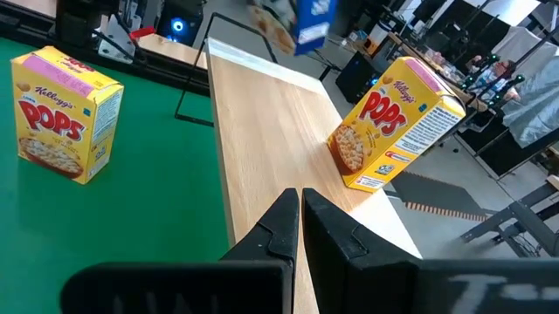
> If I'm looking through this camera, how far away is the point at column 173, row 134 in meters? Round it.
0.43m.
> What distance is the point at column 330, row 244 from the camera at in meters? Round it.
0.07m.
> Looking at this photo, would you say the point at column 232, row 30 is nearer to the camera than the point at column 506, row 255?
No.
